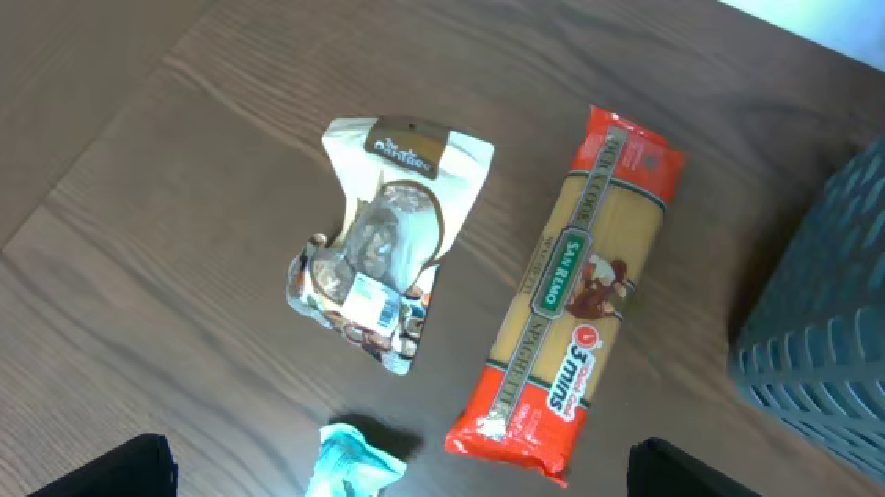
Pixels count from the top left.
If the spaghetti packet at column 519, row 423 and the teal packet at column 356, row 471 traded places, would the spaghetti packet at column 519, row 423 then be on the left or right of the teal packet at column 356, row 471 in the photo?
left
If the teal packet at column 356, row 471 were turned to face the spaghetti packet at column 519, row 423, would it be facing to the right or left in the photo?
right
